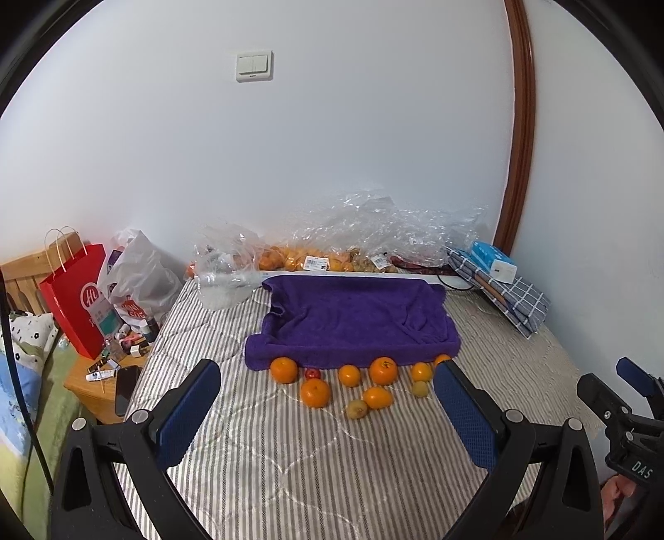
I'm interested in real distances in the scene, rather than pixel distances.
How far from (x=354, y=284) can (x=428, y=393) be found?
279mm

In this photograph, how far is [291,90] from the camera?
471mm

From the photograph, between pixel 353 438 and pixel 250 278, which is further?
pixel 250 278

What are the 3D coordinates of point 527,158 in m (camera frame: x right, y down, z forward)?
(0.632, -0.408, 0.542)

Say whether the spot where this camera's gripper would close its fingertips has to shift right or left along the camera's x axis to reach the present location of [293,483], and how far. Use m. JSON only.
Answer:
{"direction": "left", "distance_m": 0.040}

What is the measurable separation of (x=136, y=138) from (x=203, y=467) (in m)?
0.757

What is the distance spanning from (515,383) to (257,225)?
0.698 metres

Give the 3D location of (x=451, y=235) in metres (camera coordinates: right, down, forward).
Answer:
(0.358, -0.153, 0.669)

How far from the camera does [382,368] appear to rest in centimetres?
34.9

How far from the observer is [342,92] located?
1.593ft

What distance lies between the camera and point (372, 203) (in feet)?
2.116

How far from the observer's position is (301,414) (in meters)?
0.314

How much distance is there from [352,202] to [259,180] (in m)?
0.247

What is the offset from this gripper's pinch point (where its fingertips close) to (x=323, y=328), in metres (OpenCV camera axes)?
(-0.009, 0.038, 0.325)

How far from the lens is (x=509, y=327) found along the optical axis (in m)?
0.478

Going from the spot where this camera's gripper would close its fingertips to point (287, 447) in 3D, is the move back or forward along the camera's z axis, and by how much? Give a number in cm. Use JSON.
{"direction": "forward", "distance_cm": 14.1}

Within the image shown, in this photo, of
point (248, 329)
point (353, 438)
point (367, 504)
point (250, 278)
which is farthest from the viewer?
point (250, 278)

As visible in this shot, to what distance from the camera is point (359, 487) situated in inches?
9.02

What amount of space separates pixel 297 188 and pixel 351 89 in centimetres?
29.6

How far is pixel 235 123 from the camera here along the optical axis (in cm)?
49.7

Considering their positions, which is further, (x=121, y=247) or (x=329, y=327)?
(x=121, y=247)

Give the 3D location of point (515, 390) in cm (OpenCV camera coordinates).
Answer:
(33.0, 18.1, 33.3)

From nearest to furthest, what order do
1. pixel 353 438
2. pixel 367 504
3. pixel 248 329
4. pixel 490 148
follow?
pixel 367 504 < pixel 353 438 < pixel 248 329 < pixel 490 148

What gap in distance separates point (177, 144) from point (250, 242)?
0.348 meters

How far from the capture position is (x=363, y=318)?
0.484 meters

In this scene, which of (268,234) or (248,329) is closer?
(248,329)

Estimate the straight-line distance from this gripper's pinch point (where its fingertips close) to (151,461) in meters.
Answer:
0.099
